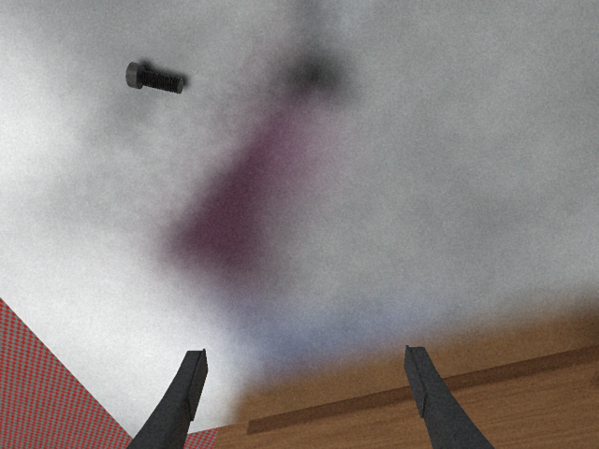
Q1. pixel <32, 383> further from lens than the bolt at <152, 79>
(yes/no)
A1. yes

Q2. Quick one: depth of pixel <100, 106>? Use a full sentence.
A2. The distance from the camera to pixel <100, 106> is 26.8 centimeters.

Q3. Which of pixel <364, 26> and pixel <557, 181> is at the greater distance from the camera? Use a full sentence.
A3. Between pixel <364, 26> and pixel <557, 181>, the object deeper in the scene is pixel <557, 181>.

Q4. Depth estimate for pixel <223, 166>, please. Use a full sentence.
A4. The picture puts pixel <223, 166> at a depth of 28.7 centimeters.

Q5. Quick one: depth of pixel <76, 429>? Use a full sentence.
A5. Along the camera's viewing axis, pixel <76, 429> is 157.9 centimeters out.

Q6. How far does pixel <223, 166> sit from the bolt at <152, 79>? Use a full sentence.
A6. Measured point to point, the bolt at <152, 79> and pixel <223, 166> are 7.3 centimeters apart.

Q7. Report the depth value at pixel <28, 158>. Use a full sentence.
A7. The range from the camera to pixel <28, 158> is 28.8 centimeters.

